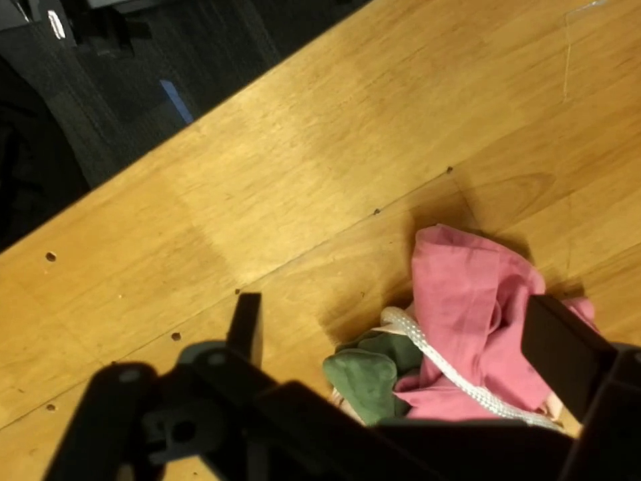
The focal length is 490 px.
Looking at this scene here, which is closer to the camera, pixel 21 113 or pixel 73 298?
pixel 73 298

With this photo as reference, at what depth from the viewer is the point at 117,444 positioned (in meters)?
0.085

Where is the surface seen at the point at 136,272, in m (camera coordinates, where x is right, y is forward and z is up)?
(-0.166, 0.436, -0.029)

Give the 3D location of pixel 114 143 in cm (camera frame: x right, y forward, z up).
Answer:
(-60.1, 140.9, 28.1)

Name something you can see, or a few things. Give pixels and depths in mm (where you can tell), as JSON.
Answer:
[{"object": "white cord", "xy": [453, 371]}, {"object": "pink t-shirt", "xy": [461, 308], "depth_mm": 384}]

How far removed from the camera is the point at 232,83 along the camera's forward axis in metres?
1.346

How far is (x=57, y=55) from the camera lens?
1.308 m

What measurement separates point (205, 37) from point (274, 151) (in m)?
1.049

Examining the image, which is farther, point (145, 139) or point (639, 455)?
point (145, 139)

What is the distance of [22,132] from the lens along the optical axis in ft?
4.421

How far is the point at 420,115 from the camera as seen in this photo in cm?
39.1

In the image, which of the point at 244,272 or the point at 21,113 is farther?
the point at 21,113

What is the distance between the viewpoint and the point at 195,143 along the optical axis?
1.288 ft

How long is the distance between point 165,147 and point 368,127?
165mm

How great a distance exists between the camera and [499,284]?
40.9 centimetres

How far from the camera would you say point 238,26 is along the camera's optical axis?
4.223 ft

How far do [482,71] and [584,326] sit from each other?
0.959ft

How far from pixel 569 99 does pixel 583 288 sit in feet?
0.579
